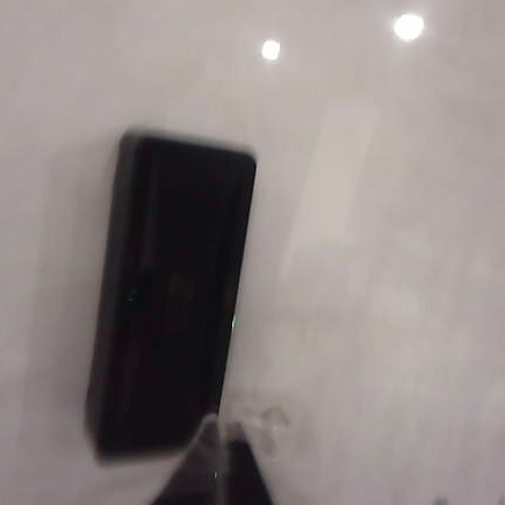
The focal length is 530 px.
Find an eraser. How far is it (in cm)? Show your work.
Position in the image: (172, 293)
Edges: (145, 455), (189, 140)
Span in the image = sqrt((189 - 145)^2 + (455 - 140)^2) = 318 px
Actual span: about 13.3 cm
Distance = focal length * actual span / span in the image = 530 * 13.3 / 318 = 22.2 cm
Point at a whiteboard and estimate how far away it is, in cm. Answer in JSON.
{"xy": [438, 295], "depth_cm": 29.8}
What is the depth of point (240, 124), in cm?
23.1
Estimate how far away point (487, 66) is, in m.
0.28
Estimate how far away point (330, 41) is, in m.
0.24
